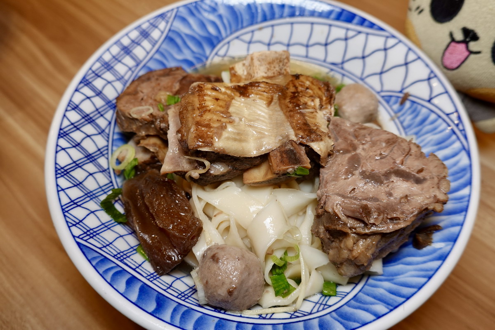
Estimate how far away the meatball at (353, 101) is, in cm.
23.8
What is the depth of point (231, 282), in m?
0.151
